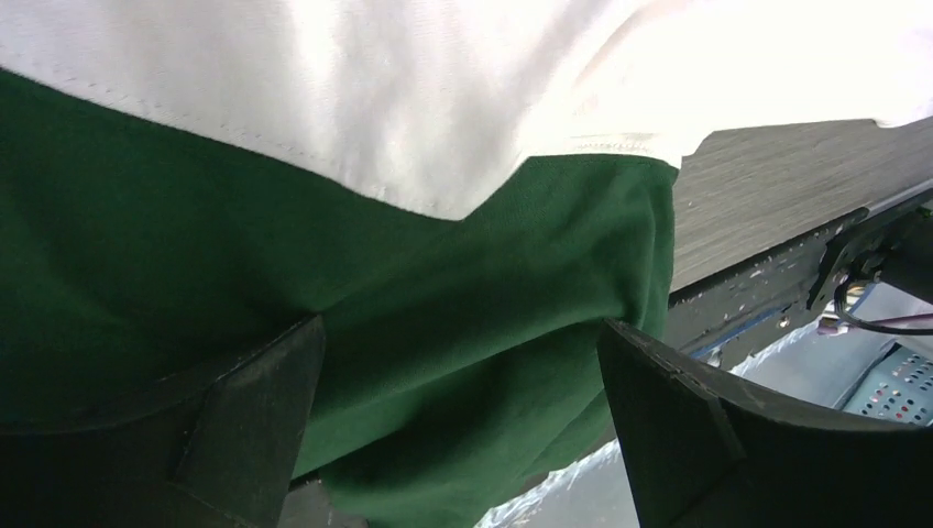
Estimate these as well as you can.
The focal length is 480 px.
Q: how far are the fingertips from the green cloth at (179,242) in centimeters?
About 7.8 cm from the green cloth.
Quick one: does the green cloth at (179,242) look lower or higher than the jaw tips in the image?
The green cloth at (179,242) is higher in the image.
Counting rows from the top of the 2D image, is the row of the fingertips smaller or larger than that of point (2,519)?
The row number is smaller for the fingertips.
